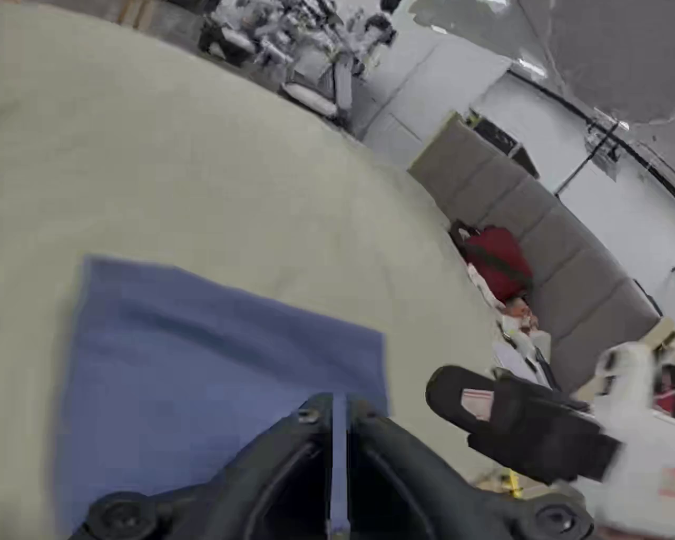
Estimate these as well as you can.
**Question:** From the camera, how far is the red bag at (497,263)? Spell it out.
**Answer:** seven hundred sixty-eight millimetres

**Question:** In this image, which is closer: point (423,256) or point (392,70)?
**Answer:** point (423,256)

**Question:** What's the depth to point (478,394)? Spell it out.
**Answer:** one hundred fifty-one millimetres

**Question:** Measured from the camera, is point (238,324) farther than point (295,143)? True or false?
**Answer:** false

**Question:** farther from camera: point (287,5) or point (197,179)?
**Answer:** point (287,5)

